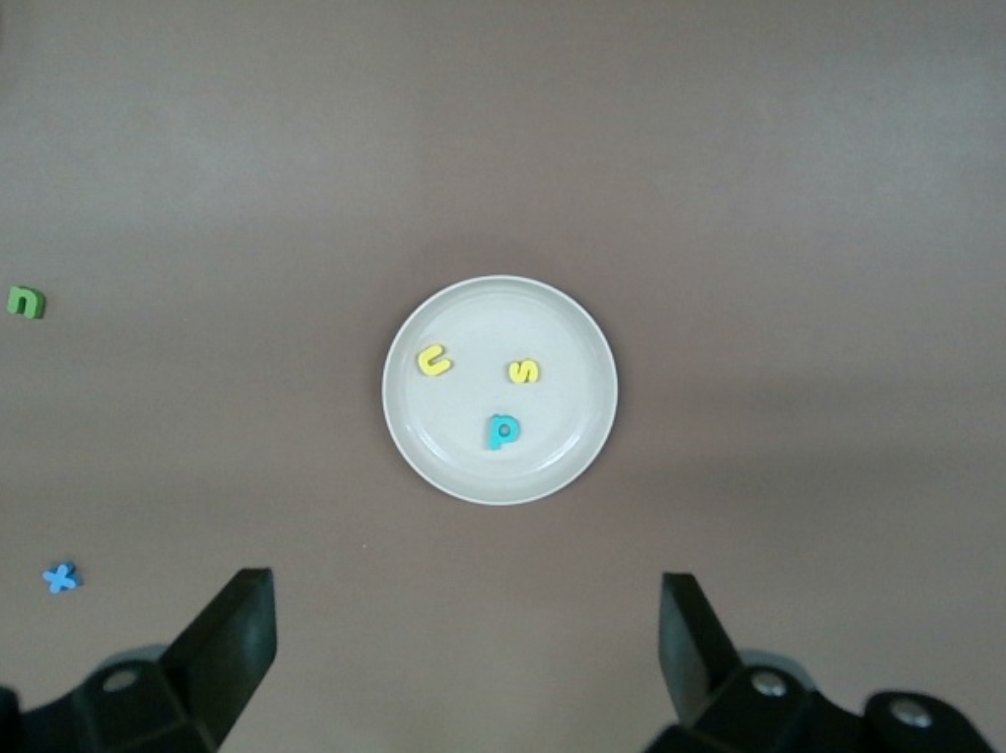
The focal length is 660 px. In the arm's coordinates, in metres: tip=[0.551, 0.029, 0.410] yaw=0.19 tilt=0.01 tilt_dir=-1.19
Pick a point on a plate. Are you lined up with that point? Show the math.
Plate: pixel (499, 392)
Spot straight below the gripper: (498, 357)
Gap right in the picture: about 0.001 m
Gap up in the picture: about -0.032 m
Picture right, in the arm's axes = (cos(yaw), sin(yaw)) = (cos(0.19), sin(0.19)) = (0.982, 0.189)
Picture up, in the arm's axes = (-sin(yaw), cos(yaw)) = (-0.189, 0.982)
Move = gap right * picture right + gap up * picture up = 0.001 * (0.982, 0.189) + (-0.032) * (-0.189, 0.982) = (0.007, -0.031) m
New position = tip + move = (0.551, 0.029) + (0.007, -0.031) = (0.558, -0.002) m
Length of the move = sqrt(0.007^2 + (-0.031)^2) = 0.032 m
Lined up (within 0.02 m)? 0.032 >= 0.02, so no
